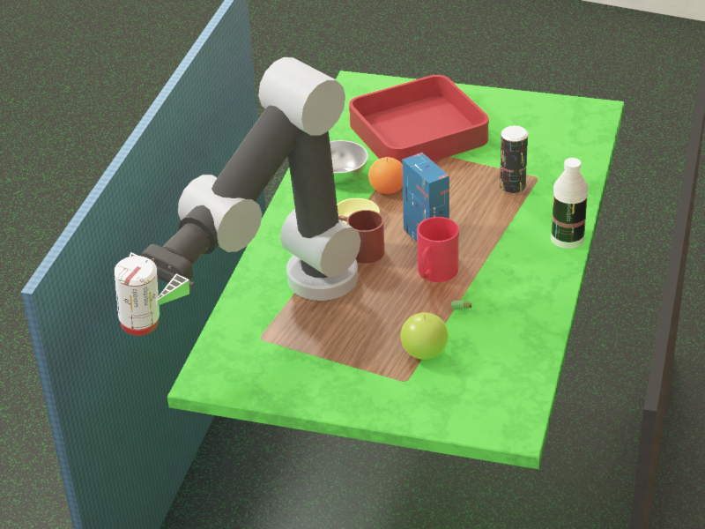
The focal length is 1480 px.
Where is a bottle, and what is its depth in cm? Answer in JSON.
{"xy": [569, 206], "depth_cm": 279.1}
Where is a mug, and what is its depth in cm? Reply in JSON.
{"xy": [438, 249], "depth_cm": 273.5}
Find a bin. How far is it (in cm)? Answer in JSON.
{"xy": [419, 120], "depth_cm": 322.2}
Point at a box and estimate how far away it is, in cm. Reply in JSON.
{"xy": [423, 192], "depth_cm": 278.3}
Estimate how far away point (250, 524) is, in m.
3.28
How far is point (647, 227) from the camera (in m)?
4.08
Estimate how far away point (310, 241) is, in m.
2.69
